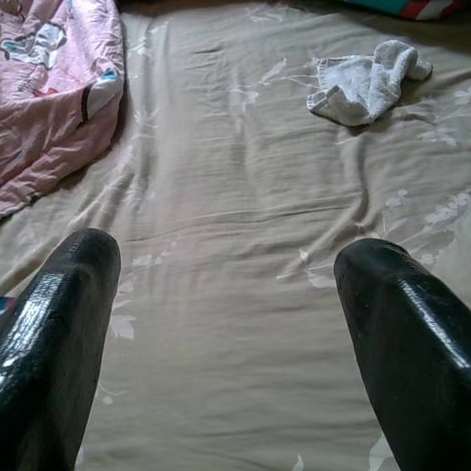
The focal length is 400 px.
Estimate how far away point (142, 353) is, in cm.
45.4
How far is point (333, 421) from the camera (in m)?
0.370
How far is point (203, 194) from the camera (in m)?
0.575
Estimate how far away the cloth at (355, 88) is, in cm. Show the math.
Physical size ~ 19.5 cm
Endpoints: (307, 102), (431, 67)
Size in the image = sqrt((431 - 307)**2 + (102 - 67)**2) = 129 px
Distance from the camera = focal length * physical size / size in the image = 400 * 19.5 / 129 = 60.5 cm
